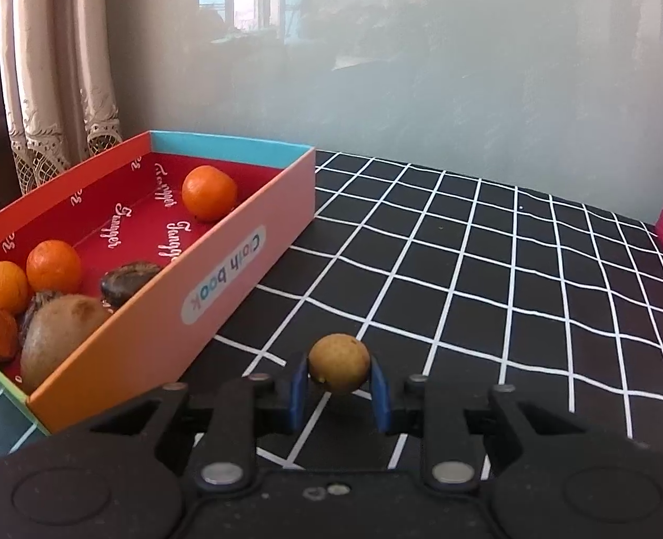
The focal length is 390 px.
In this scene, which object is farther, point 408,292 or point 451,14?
point 451,14

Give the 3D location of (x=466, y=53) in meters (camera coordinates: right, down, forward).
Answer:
(0.144, -0.232, 0.356)

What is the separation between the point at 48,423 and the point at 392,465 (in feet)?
0.43

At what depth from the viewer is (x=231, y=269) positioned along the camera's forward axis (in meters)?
0.20

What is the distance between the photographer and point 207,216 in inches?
11.11

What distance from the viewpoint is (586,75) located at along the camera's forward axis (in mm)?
310

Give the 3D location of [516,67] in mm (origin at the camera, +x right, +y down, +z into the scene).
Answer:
(196, -215, 341)

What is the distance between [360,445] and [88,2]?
0.65 m

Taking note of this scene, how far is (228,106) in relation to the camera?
0.51 metres

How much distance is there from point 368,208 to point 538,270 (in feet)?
0.48

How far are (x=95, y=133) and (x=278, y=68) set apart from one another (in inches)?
12.52

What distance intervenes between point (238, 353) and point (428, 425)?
0.453 feet

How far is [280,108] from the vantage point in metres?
0.48

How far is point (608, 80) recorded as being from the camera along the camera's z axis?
0.986 feet

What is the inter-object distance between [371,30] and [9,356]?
0.45 metres

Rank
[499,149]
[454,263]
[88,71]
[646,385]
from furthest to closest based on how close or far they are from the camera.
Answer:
[88,71] > [499,149] > [454,263] > [646,385]

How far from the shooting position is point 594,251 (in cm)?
27.9

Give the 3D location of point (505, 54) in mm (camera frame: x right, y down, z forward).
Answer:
(183, -228, 339)

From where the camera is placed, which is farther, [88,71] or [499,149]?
[88,71]

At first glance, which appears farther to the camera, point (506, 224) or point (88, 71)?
point (88, 71)

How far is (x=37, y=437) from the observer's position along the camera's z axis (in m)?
0.14

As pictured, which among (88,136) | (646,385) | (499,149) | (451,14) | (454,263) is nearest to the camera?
(646,385)

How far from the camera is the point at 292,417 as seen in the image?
0.09 metres
